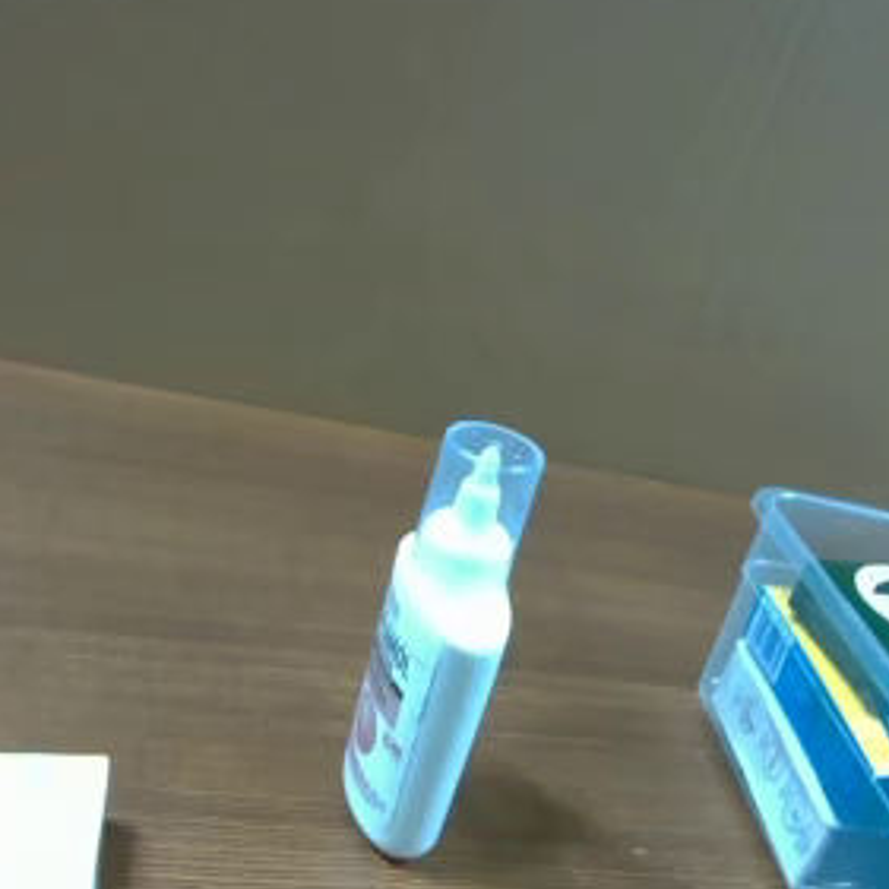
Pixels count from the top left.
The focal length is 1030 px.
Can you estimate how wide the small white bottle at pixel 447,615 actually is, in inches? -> 1.5 in.
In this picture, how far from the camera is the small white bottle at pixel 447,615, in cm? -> 28.9 cm.
